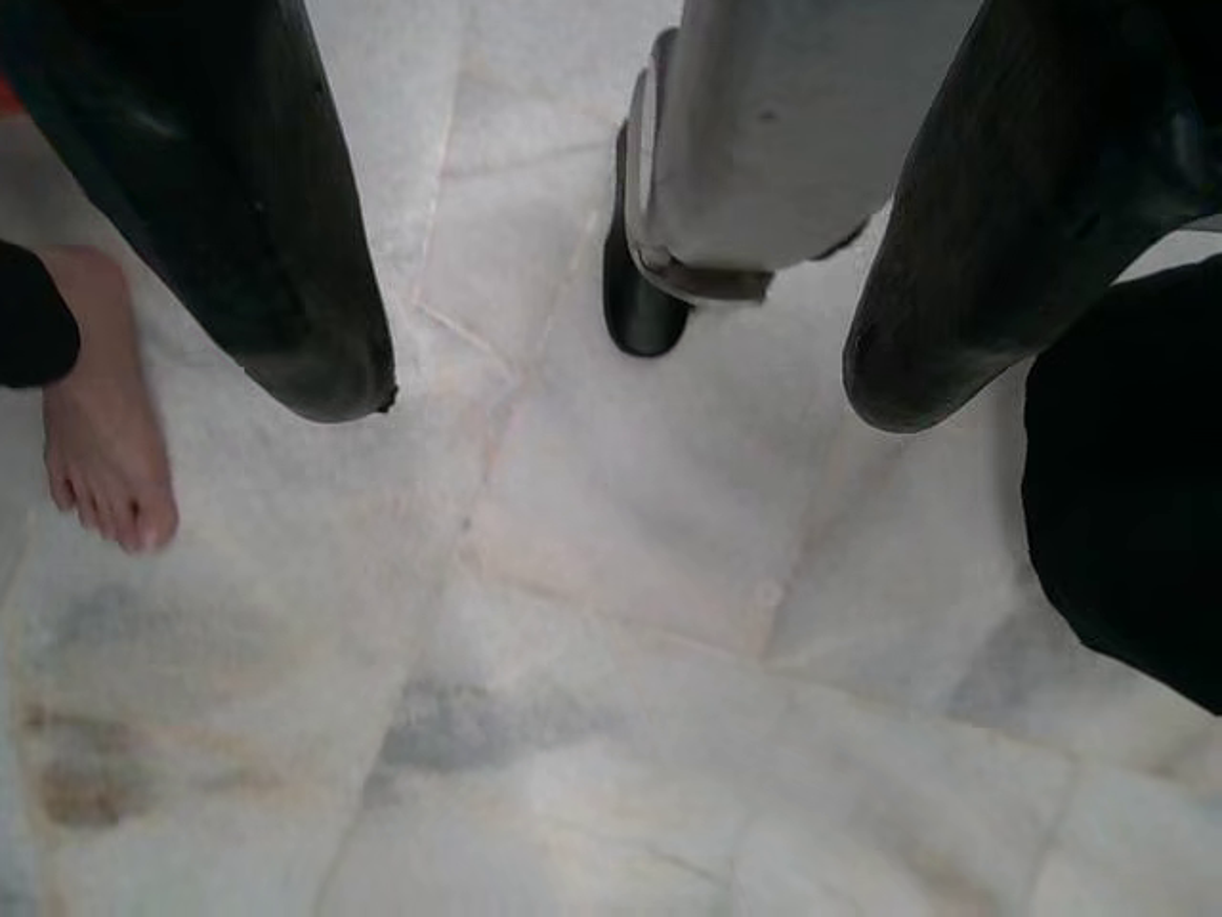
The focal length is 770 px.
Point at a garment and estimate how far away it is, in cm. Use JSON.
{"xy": [41, 335], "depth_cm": 44.4}
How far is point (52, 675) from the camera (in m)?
0.60
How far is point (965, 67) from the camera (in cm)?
7.3
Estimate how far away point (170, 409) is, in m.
0.59
